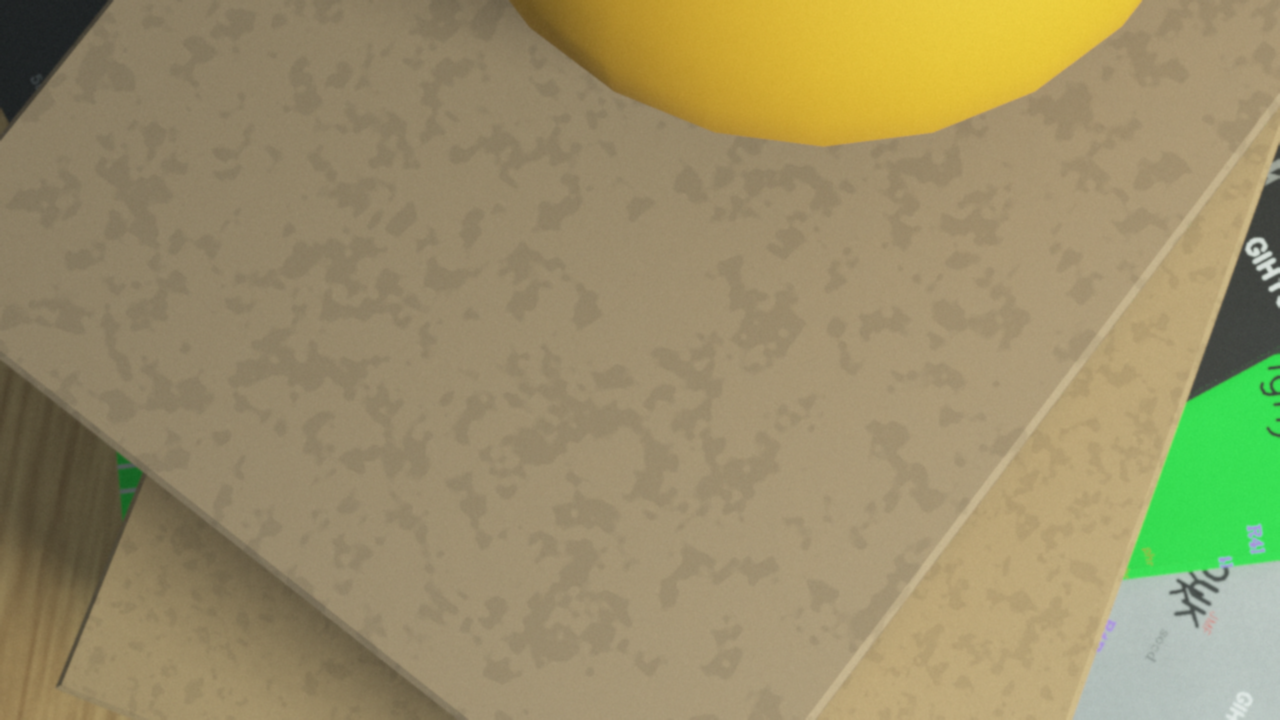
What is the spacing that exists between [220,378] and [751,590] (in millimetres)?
63

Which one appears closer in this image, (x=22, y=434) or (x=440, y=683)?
(x=440, y=683)

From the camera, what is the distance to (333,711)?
0.328 m

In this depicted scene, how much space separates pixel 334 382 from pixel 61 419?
6.11 inches

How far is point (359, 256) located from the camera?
0.975ft

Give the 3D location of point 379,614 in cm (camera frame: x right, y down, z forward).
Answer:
(-2.8, 2.8, 29.1)

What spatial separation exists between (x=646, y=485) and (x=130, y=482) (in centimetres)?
11.3

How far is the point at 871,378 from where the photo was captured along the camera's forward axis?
29.2 centimetres

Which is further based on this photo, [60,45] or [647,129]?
[60,45]

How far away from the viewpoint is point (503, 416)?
29.4 centimetres

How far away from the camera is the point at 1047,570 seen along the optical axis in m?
0.325

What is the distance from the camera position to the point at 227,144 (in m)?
0.300

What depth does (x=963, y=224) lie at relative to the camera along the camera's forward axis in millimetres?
294

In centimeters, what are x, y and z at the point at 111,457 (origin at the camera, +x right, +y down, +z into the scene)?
(-8.6, 1.6, 43.6)

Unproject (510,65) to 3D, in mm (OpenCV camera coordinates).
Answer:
(-14, -33, 299)

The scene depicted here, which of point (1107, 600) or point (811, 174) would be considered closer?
point (811, 174)

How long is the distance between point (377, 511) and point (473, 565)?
12 mm

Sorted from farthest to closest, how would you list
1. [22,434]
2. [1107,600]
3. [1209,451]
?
[22,434]
[1209,451]
[1107,600]

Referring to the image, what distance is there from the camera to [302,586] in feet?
0.958

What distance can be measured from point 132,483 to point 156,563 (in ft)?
0.159

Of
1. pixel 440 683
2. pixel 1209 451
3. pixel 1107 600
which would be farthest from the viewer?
pixel 1209 451

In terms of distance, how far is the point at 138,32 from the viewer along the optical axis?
0.303 m
